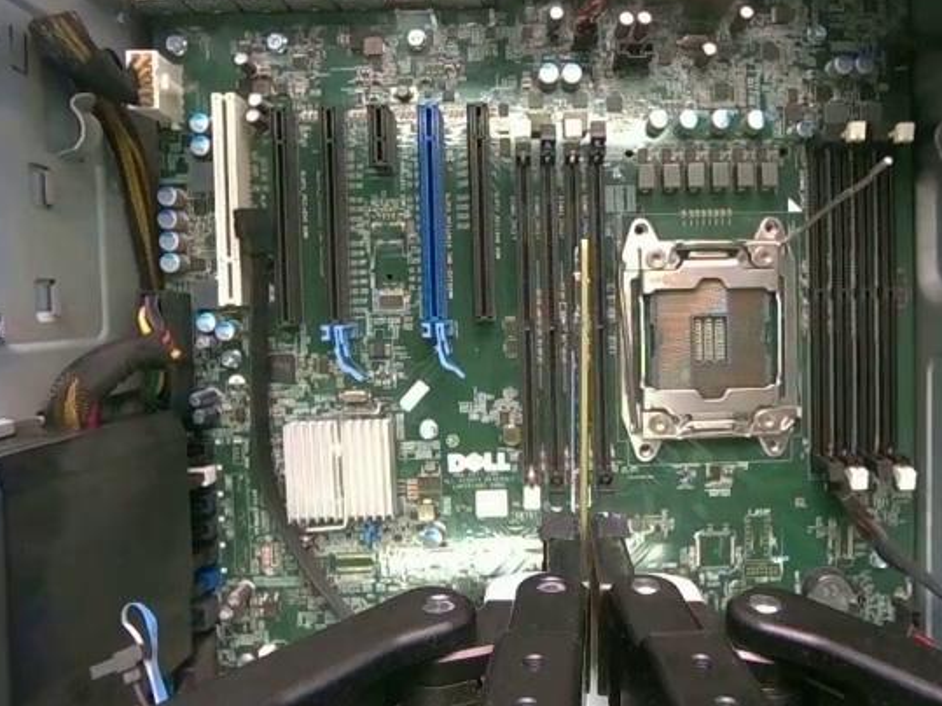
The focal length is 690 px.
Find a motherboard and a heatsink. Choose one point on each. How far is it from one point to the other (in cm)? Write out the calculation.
Motherboard: pixel (560, 294), depth ~ 29.2 cm
Heatsink: pixel (338, 460), depth ~ 28.9 cm
Difference across the image ~ 11.7 cm
Depth difference = 29.2 - 28.9 = 0.3 cm
Total distance = sqrt(difference across the image**2 + depth difference**2) = sqrt(11.7**2 + 0.3**2) = 11.7 cm
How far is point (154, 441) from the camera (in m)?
0.248
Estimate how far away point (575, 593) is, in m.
0.109
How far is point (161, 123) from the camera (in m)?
0.283
